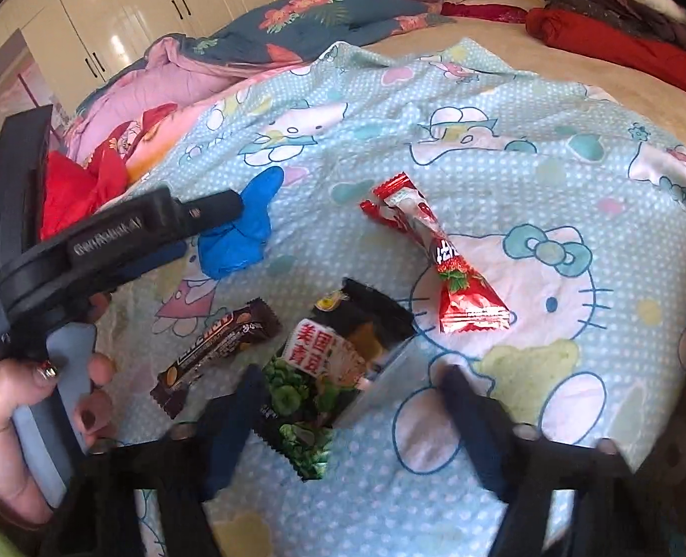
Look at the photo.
[request] The bar wrapper @ (217, 349) or the red wrapper @ (436, 255), farther from camera?
[reply] The bar wrapper
[request] I need to know: is the glove @ (237, 235) nearer the camera than the black-and-green snack packet @ (327, 364) is?
[reply] Nope
[request] Quick one: the point at (405, 94) or the point at (351, 500), which is farther out from the camera?
[reply] The point at (405, 94)
[request] At what distance from the camera does the point at (449, 468) appear in millimeters?
[reply] Approximately 89mm
[request] Which is the closer of the two, the point at (538, 383) or the point at (168, 333)?
[reply] The point at (538, 383)
